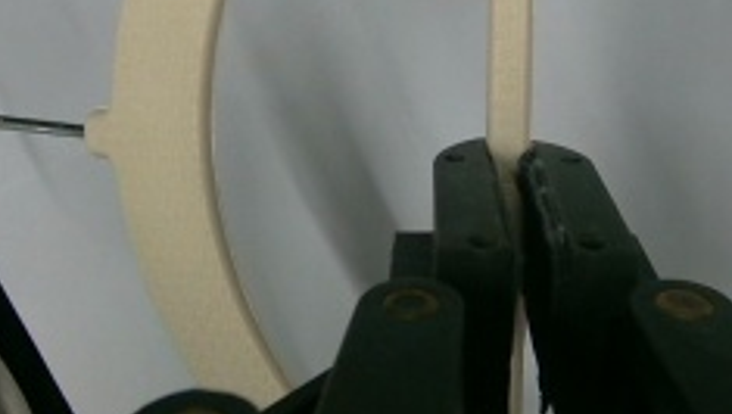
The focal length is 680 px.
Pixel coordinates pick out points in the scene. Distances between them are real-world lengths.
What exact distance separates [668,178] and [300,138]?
84 millimetres

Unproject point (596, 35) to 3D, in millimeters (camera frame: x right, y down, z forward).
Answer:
(50, -37, 139)

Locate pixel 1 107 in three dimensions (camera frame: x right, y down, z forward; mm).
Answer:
(-93, -26, 184)

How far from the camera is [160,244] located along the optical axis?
10.3 centimetres

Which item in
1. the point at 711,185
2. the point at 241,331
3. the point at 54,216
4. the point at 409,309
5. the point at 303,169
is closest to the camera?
the point at 409,309

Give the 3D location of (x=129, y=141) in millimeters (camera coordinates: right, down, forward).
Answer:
(-33, -10, 100)

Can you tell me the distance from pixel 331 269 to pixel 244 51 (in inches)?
2.20

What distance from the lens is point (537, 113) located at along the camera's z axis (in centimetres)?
14.5

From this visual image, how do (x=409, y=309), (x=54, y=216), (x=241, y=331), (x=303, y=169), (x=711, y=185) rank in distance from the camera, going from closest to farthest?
(x=409, y=309) → (x=241, y=331) → (x=711, y=185) → (x=303, y=169) → (x=54, y=216)

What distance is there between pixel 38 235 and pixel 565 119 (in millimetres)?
138

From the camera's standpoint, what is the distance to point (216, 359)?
0.347 ft

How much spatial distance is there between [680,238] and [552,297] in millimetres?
86

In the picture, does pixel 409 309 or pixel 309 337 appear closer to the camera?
pixel 409 309

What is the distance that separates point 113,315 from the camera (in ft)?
0.609

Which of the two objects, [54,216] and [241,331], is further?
[54,216]

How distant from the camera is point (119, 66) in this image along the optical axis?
0.322 feet

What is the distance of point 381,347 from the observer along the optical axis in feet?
0.202

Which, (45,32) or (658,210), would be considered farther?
(45,32)

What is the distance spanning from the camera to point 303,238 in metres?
0.167

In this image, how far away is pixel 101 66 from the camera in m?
0.174

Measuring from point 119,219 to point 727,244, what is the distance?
145 millimetres

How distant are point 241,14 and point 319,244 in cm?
5.8

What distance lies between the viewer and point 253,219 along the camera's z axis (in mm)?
169
